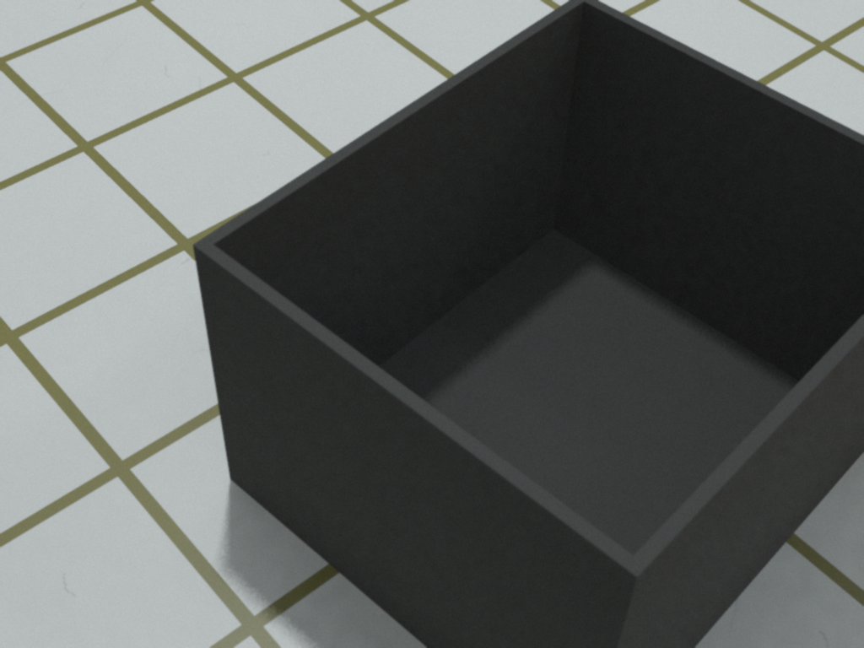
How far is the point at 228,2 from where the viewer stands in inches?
17.17

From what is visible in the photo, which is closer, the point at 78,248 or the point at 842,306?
the point at 842,306

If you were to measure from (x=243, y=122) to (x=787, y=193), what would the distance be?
0.18 m

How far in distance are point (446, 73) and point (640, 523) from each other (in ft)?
0.59

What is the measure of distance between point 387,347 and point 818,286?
0.349 feet

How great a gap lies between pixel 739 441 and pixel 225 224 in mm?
140

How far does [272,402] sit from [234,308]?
0.02 meters

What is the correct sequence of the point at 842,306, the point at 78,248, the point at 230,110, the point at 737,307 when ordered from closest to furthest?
the point at 842,306
the point at 737,307
the point at 78,248
the point at 230,110

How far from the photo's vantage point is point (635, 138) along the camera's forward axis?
31.8cm

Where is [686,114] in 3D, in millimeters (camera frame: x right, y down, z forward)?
(60, -50, 301)

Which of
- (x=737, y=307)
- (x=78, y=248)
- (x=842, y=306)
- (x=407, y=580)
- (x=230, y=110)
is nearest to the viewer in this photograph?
(x=407, y=580)

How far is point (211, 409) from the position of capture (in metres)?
0.32

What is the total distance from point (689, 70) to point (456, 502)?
0.12 m

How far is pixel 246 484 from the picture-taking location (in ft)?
0.97

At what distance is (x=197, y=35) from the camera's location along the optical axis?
0.42 metres

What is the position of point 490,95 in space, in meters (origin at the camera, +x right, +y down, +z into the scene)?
(0.014, -0.053, 0.295)

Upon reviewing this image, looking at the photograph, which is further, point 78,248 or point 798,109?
point 78,248

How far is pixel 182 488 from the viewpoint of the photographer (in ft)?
0.99

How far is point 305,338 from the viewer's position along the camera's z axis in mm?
234

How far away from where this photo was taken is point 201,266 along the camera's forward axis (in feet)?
0.81

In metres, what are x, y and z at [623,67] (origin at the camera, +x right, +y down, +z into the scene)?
(0.046, -0.062, 0.307)

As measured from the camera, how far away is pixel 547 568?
21.7 centimetres

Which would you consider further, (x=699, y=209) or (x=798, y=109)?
(x=699, y=209)
